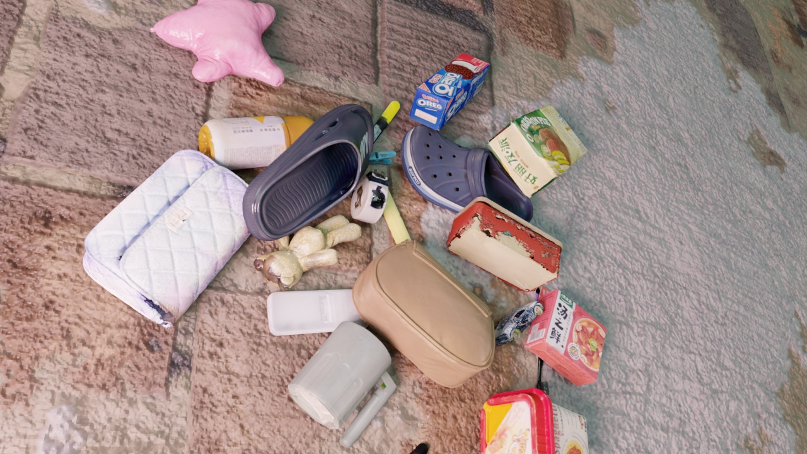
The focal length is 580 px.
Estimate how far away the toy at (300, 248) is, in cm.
77.1
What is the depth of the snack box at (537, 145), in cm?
98.8
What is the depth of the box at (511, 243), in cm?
89.4
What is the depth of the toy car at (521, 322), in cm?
87.9
